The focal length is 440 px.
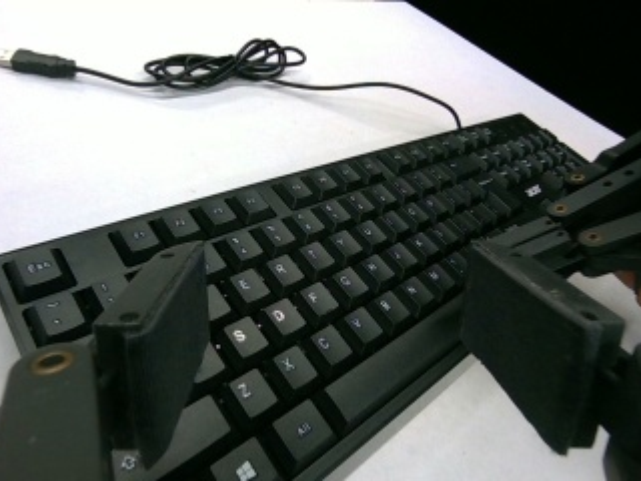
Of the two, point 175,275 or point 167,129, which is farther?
point 167,129

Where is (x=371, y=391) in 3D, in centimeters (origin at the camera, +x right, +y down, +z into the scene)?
(1.9, 5.8, 16.7)

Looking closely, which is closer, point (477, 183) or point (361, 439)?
point (361, 439)

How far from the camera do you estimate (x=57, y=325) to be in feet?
0.46

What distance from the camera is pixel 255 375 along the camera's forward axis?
0.15 m

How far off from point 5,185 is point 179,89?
135mm

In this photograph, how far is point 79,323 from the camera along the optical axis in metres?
0.14

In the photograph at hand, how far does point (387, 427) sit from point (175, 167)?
0.17 m

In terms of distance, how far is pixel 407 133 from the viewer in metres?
0.36

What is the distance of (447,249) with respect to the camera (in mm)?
240

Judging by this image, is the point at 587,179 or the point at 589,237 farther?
the point at 587,179

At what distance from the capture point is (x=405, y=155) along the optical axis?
29.0 cm

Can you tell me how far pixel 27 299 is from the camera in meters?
0.15

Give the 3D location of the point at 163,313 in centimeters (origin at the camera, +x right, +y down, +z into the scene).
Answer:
(-2.7, 1.2, 7.3)

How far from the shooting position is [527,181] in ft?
1.08

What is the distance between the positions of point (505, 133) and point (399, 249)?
21.0cm

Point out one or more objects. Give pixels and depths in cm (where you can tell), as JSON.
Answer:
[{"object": "keys", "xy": [329, 261], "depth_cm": 20.1}, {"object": "coiled cable", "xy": [219, 65]}]

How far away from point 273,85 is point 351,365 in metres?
0.25
